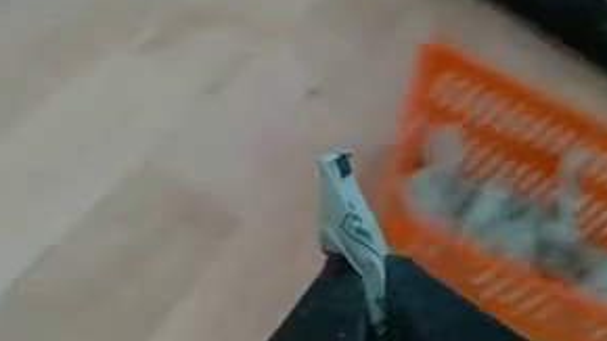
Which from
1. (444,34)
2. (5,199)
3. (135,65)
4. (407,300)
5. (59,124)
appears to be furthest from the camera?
(444,34)

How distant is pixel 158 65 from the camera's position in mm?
310

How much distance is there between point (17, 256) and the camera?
22.7 centimetres

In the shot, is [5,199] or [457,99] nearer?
[5,199]

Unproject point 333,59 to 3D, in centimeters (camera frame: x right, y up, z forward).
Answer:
(1.6, 5.9, 36.2)

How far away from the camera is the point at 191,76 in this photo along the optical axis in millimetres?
314

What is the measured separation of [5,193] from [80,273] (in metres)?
0.04

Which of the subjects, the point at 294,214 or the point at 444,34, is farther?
the point at 444,34

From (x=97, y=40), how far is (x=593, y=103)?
0.31 m

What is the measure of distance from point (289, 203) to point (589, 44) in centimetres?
28.7

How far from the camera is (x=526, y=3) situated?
1.523 feet

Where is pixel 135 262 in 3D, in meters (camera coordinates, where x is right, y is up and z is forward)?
(-0.060, -0.033, 0.242)

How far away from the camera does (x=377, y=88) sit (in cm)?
36.0

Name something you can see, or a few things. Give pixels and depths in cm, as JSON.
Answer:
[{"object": "orange tray", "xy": [572, 241], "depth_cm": 30.1}]

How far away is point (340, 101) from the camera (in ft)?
1.12

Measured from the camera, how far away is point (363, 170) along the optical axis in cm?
31.5

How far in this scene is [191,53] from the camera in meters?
0.32

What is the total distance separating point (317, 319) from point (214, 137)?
0.22 meters
